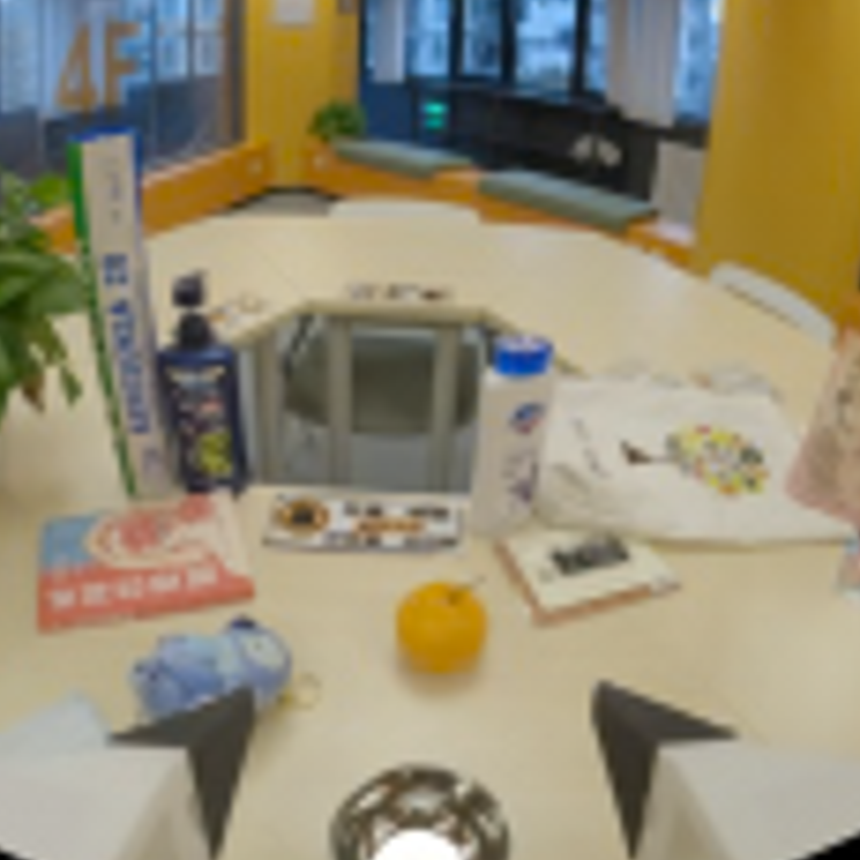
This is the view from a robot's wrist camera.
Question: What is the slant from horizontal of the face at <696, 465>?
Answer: About 1°

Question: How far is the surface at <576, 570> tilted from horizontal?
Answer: About 0°

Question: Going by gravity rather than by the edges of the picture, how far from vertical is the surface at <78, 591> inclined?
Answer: About 87°

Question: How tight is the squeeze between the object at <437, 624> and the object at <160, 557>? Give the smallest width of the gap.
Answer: About 140 mm

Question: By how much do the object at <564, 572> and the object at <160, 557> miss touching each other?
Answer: About 235 mm

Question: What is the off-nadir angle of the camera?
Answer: About 57°

